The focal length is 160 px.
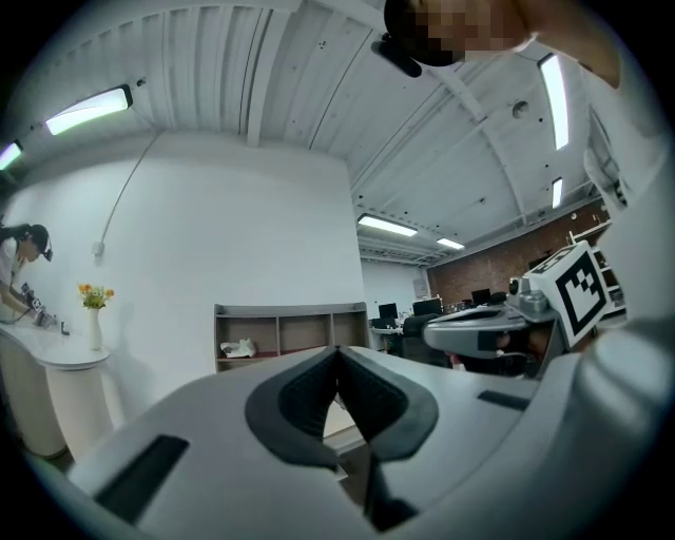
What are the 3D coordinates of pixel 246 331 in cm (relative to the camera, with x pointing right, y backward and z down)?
(-51.8, -79.8, 35.9)

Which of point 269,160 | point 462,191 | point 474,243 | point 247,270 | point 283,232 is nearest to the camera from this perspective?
point 247,270

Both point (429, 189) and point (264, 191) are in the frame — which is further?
point (429, 189)

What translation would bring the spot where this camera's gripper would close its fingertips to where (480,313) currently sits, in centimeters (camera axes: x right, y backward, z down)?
(17.0, -4.5, 0.3)

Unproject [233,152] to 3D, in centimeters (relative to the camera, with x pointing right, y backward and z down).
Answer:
(-90.3, -105.3, -101.5)

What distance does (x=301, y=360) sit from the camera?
0.084 metres

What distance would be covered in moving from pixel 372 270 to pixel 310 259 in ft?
11.540

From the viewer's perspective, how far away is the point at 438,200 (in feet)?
7.823

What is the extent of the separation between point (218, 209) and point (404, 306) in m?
4.832

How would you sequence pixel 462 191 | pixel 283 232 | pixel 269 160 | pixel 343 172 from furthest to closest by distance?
pixel 462 191 > pixel 343 172 > pixel 269 160 > pixel 283 232

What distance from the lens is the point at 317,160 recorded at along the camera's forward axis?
1.443 metres

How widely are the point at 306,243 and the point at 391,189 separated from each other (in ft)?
5.765

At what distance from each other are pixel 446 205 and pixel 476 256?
2.700 meters

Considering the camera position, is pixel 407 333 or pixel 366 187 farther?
pixel 366 187

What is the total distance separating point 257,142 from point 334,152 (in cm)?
82.1

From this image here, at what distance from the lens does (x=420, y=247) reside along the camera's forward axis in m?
4.254

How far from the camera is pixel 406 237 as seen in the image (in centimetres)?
370.0

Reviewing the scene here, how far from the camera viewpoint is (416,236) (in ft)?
12.008

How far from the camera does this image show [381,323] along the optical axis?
3.674 metres

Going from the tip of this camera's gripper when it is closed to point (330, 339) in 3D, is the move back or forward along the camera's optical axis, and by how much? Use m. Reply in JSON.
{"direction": "forward", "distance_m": 0.790}

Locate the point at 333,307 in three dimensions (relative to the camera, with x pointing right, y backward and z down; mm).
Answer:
(-25, -1067, 266)

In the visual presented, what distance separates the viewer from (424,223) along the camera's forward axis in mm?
3097

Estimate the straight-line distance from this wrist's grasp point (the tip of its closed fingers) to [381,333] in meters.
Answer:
4.032

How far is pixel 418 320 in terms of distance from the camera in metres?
1.333

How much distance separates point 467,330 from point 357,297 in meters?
1.075

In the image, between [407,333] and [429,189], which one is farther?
[429,189]

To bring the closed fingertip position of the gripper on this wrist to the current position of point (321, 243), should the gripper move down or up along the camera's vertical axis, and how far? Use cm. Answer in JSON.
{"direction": "up", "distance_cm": 24.6}
